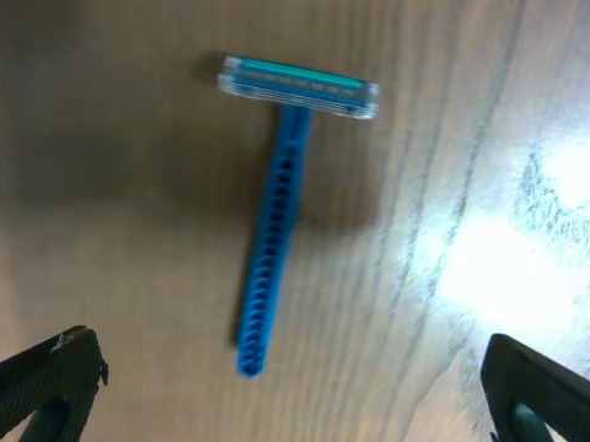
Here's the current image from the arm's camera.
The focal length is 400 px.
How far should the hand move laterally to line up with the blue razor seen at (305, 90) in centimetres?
Right: 0.5 cm
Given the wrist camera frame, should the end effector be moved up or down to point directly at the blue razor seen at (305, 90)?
Up
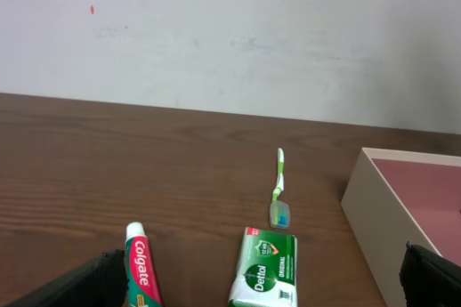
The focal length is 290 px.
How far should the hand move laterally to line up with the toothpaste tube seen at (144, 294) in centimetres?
Left: 9.3 cm
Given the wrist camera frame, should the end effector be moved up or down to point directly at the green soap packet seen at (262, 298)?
Down
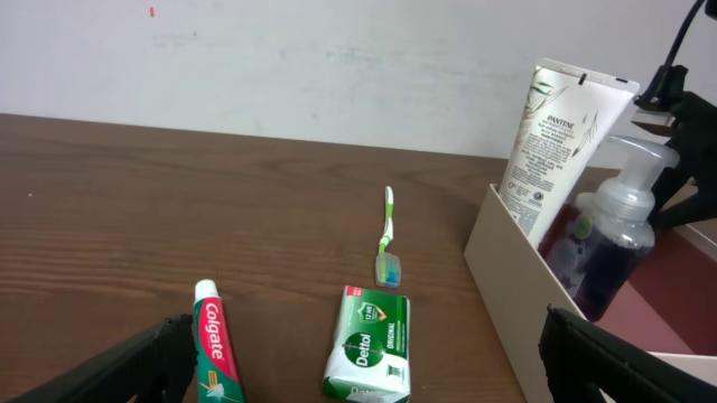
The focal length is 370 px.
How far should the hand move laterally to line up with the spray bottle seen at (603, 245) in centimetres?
Right: 20.4 cm
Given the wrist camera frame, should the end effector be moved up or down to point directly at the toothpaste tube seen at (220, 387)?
Down
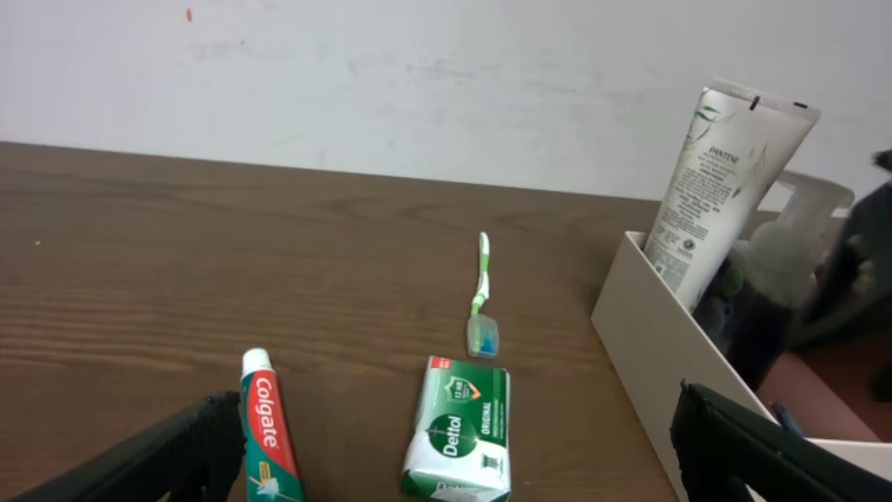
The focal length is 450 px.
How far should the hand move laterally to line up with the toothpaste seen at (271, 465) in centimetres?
Left: 9.2 cm
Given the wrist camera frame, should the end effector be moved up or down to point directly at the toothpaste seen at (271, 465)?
Down
